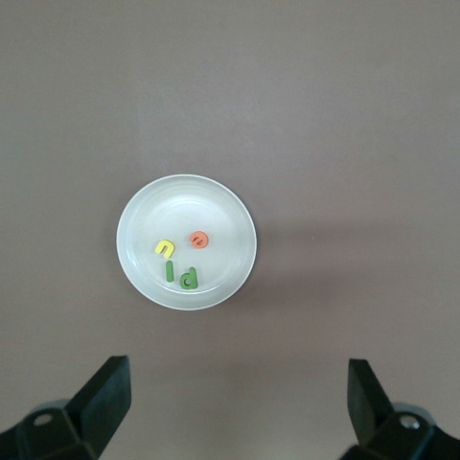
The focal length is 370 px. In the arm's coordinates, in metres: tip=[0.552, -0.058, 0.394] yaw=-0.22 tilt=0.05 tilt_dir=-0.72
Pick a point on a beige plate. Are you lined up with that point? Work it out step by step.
Beige plate: at (217, 216)
Where the gripper would land: (245, 235)
Error right in the picture ≈ -0.040 m
Error up in the picture ≈ 0.029 m
Picture right, in the arm's axes = (cos(yaw), sin(yaw)) = (cos(-0.22), sin(-0.22)) = (0.976, -0.218)
Picture up, in the arm's axes = (-sin(yaw), cos(yaw)) = (0.218, 0.976)
Move = error right * picture right + error up * picture up = -0.040 * (0.976, -0.218) + 0.029 * (0.218, 0.976) = (-0.033, 0.037) m
Goal = tip + move = (0.552, -0.058) + (-0.033, 0.037) = (0.519, -0.021) m
Length of the move = sqrt((-0.033)^2 + 0.037^2) = 0.050 m
Lined up (within 0.02 m)? 0.050 >= 0.02, so no
